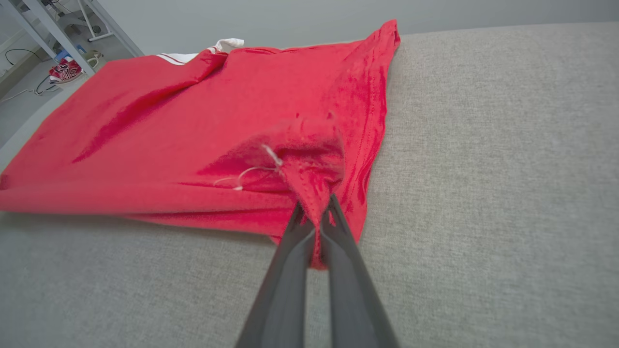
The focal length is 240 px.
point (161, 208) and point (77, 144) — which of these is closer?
point (161, 208)

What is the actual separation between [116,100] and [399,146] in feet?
1.059

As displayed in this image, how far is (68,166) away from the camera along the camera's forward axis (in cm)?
23.6

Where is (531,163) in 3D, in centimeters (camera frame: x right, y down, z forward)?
(14.2, -0.6, 14.6)

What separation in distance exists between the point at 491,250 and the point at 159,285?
0.697ft

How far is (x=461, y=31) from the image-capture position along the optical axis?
25.5 centimetres

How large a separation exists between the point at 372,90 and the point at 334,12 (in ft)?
1.164

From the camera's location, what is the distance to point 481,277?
12.2 cm

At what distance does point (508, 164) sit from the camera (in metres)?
0.149

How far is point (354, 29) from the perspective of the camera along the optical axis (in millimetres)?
464

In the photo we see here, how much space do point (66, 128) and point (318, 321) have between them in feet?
1.161

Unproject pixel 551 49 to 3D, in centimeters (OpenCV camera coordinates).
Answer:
(21.7, -11.0, 20.0)

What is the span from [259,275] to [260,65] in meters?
0.230

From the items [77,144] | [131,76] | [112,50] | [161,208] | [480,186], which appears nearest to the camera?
[480,186]

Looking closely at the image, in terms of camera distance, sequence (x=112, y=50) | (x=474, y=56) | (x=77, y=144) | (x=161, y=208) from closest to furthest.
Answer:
(x=161, y=208) → (x=474, y=56) → (x=77, y=144) → (x=112, y=50)

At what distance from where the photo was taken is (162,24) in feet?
1.921

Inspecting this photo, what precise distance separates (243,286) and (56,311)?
0.172 metres

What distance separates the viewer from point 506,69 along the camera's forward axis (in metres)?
0.196

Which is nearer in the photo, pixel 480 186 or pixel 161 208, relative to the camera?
pixel 480 186

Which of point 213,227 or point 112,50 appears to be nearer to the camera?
point 213,227

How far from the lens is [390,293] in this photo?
0.129 meters

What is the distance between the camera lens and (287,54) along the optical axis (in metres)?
0.280

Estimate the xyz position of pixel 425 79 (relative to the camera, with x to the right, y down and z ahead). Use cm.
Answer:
(10.5, -8.4, 21.1)
